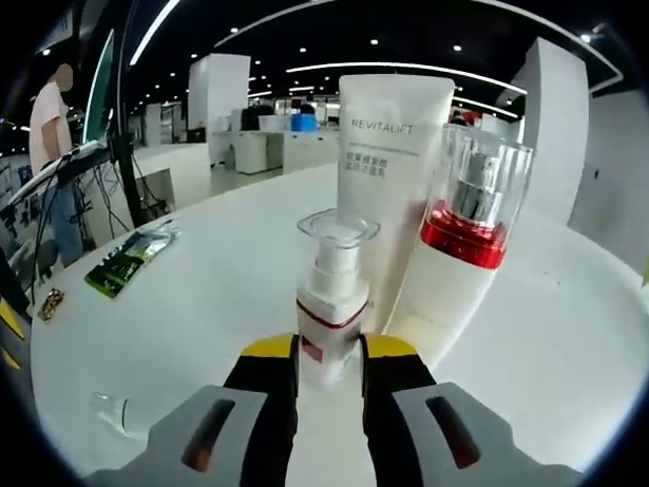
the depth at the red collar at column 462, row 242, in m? about 0.073 m
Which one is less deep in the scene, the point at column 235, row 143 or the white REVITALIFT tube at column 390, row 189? the white REVITALIFT tube at column 390, row 189
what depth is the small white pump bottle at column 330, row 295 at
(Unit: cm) about 9.2 cm
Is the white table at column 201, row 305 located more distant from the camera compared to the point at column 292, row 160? no
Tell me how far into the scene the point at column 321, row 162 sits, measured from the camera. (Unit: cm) about 262.5 cm
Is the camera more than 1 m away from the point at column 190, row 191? yes
